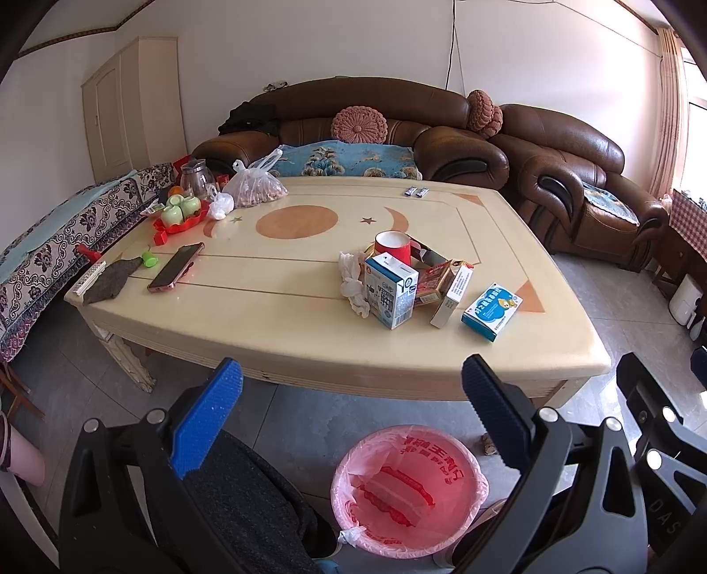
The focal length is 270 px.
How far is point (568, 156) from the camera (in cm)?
139.8
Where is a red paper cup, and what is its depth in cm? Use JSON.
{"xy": [389, 242], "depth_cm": 39.9}
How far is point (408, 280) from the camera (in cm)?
33.7
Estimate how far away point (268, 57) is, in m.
1.588
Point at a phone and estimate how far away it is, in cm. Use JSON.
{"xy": [177, 266], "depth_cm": 48.6}
